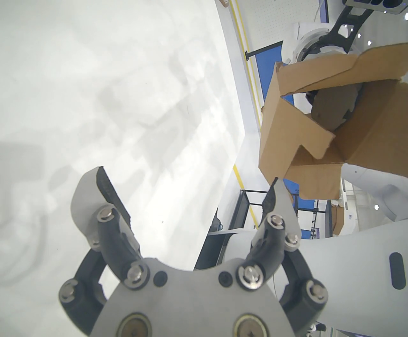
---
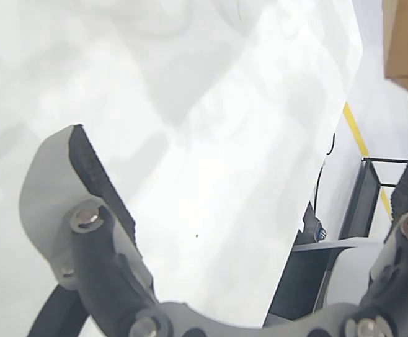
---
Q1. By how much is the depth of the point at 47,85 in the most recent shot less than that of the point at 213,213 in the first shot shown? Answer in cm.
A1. 26.7 cm

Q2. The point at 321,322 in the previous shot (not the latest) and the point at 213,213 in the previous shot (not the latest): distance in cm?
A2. 38.5 cm

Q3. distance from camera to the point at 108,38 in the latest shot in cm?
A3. 22.2 cm

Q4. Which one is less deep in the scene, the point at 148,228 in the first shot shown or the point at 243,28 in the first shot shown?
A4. The point at 148,228 in the first shot shown

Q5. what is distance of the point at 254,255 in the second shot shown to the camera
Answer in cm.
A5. 37.4 cm

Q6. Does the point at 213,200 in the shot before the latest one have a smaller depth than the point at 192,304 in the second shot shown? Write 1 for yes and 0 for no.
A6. 0

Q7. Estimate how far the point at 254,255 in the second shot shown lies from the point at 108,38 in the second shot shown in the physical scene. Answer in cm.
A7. 28.5 cm

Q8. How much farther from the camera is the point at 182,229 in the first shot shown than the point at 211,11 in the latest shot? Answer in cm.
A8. 5.0 cm

